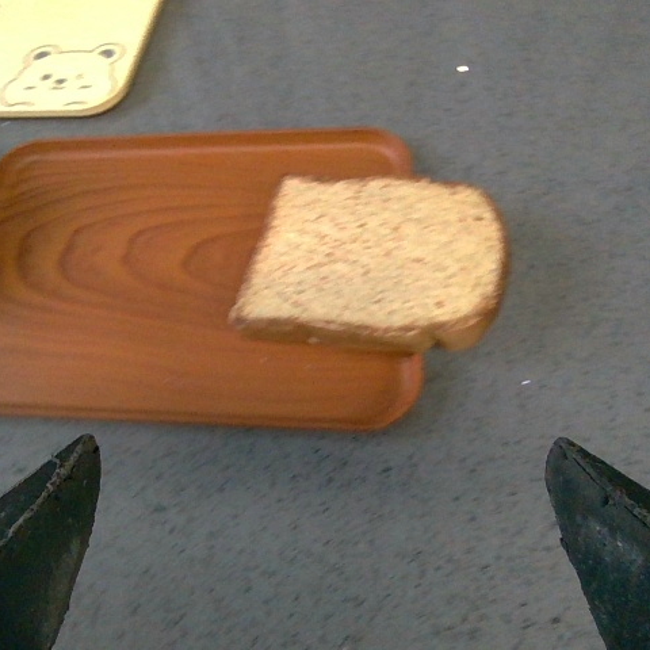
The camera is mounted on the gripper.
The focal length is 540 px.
does the slice at [379, 263] fall within 11 cm of gripper tips
No.

